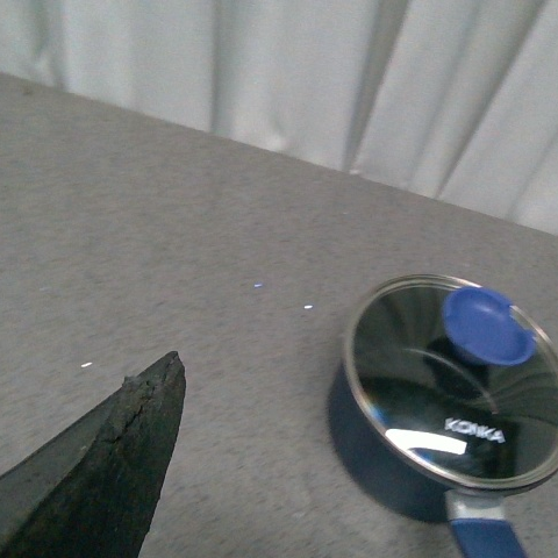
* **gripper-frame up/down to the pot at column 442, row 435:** down: 5.8in
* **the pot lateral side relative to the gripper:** right
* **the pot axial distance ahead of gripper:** 4.5in
